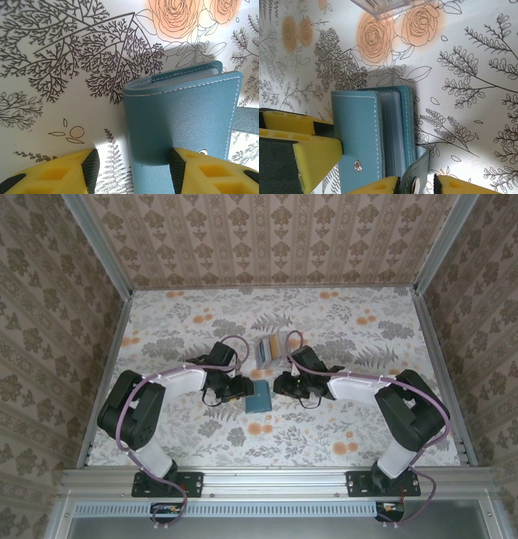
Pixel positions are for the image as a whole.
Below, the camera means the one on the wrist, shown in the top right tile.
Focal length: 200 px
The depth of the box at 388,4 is 13 cm.
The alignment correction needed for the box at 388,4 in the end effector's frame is 2 cm left and 8 cm up.
